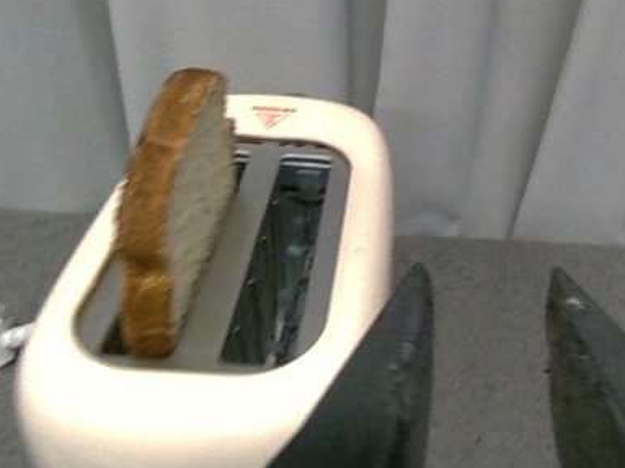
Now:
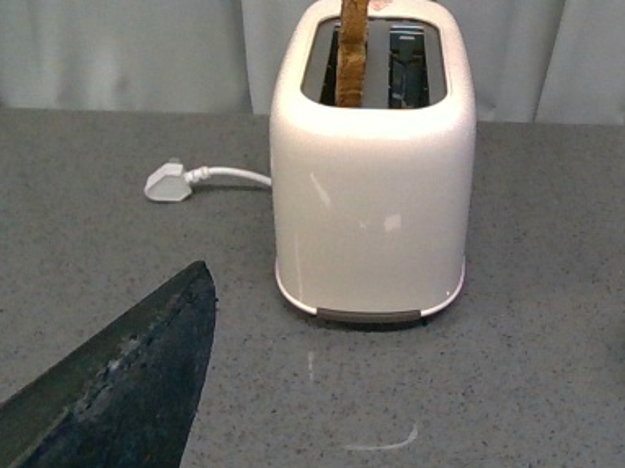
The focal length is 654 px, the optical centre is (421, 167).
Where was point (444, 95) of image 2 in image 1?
[321, 327]
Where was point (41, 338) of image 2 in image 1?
out of view
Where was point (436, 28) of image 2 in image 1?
[348, 163]
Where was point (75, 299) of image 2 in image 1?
out of view
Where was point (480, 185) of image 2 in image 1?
hidden
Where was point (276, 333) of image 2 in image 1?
out of view
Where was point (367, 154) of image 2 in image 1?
[163, 457]
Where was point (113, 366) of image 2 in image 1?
on the gripper
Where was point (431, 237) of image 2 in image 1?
out of view
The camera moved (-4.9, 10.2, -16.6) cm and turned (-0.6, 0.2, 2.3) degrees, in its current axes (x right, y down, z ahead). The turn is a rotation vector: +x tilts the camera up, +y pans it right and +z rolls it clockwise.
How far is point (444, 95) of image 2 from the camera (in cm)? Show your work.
Match in image 1: (321, 327)
Lens distortion: small
Corrected for the turn = (321, 327) rotated by (0.6, -0.2, -2.3) degrees = (325, 324)
Disparity in y = 324 - 95 = 229 px
Pixels from centre = 324 - 167 = 157 px
Depth = (focal length × move down - pixels from centre × move ahead) / disparity = (654 × 10.2 - 157 × (-16.6)) / 229 = (6670.8 - (-2606.2)) / 229 = 9277 / 229 = 40.5 cm
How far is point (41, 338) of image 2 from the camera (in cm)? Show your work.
Match in image 1: out of view, so can't triangulate
Depth ≈ 43.3 cm
